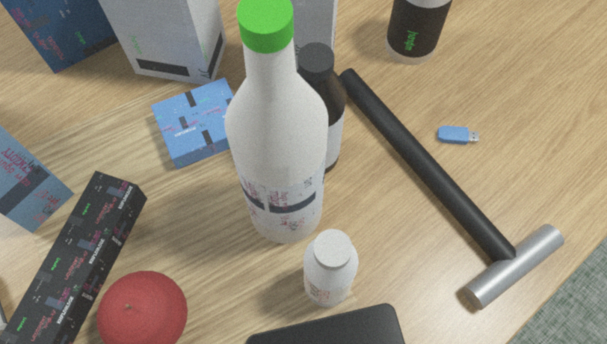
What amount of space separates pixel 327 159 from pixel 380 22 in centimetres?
22.4

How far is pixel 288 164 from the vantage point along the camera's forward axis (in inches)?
14.32

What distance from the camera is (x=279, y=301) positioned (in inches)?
20.07

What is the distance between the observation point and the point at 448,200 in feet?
1.744

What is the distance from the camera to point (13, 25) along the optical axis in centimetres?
65.6

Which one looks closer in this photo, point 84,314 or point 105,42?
point 84,314

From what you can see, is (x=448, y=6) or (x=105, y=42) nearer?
(x=448, y=6)

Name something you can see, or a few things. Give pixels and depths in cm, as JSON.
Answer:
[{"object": "box", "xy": [194, 123], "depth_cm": 56.1}, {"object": "bottle", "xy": [330, 268], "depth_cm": 40.0}, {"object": "hammer", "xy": [458, 203], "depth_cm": 52.7}, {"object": "USB stick", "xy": [457, 134], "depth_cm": 57.5}]

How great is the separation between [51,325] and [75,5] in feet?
1.100

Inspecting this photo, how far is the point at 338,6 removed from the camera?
66.5 cm

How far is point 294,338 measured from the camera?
1.599 ft

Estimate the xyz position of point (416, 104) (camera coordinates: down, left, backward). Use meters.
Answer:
(-0.079, -0.131, -0.604)

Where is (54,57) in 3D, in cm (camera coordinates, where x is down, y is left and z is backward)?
(-13.3, 29.0, -60.4)

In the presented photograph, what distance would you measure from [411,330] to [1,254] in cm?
42.0

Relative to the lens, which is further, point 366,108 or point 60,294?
point 366,108

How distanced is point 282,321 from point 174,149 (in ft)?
0.685

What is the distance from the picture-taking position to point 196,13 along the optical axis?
1.686 ft

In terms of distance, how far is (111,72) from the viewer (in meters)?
0.626
